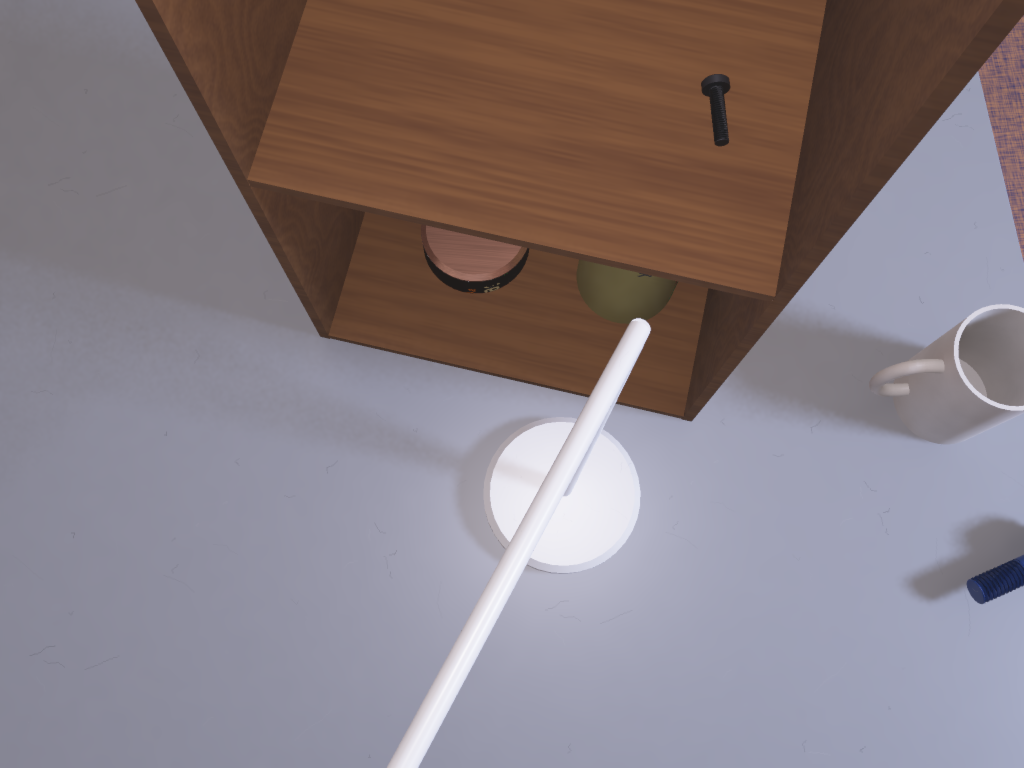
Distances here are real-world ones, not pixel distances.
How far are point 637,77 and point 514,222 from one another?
0.110 metres

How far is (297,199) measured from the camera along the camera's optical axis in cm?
62.4

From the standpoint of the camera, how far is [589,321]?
78.9cm

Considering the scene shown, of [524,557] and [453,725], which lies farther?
[453,725]

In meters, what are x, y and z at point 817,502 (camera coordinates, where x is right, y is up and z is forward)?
(0.232, -0.090, 0.761)

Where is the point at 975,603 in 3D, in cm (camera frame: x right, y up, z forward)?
(34.4, -16.3, 74.3)

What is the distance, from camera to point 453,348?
782 mm

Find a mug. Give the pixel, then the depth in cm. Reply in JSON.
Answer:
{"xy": [945, 387], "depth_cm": 69.9}

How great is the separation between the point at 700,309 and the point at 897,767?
0.364 metres

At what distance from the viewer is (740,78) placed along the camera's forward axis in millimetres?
549

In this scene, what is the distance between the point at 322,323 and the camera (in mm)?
756

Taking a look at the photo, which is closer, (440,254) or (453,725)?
(453,725)

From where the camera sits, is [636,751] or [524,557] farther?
[636,751]

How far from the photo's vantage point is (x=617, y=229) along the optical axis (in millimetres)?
524

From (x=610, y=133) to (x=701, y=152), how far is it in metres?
0.050

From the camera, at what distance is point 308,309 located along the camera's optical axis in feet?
2.386

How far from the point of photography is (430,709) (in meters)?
0.440

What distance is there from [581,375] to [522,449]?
77 mm
